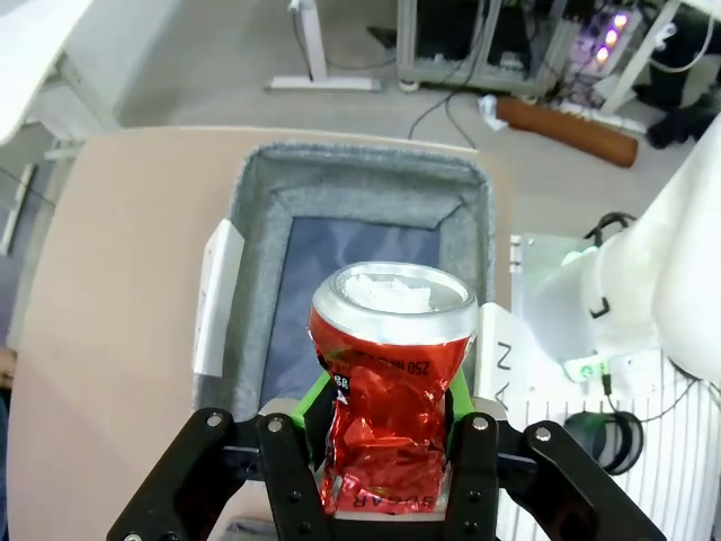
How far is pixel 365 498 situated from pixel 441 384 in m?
0.044

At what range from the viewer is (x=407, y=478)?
11.6 cm

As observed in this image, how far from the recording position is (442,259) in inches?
16.11

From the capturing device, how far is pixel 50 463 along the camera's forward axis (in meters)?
0.361

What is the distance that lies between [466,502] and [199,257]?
417 mm

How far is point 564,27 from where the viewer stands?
1.089 m

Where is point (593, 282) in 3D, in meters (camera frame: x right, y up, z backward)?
(0.246, -0.006, -0.384)

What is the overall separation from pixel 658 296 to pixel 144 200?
21.42 inches

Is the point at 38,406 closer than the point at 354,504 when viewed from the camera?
No

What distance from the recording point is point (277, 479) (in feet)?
0.282

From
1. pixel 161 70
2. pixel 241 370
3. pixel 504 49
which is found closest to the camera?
pixel 241 370

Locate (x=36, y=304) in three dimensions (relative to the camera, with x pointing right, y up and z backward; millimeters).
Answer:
(-434, -38, -425)

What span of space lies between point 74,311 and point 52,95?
56.33 inches

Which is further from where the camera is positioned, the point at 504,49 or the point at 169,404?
the point at 504,49

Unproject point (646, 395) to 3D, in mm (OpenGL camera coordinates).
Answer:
(395, -164, -451)

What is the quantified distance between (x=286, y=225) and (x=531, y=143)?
53.61 inches

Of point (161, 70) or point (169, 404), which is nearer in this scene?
point (169, 404)

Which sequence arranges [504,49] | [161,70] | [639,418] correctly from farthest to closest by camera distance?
[161,70] > [504,49] > [639,418]

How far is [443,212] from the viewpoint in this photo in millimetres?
406

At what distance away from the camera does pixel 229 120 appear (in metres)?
1.513

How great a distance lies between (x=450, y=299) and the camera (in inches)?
4.91

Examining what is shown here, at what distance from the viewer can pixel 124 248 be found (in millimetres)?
444

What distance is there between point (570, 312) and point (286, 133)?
40.3 centimetres
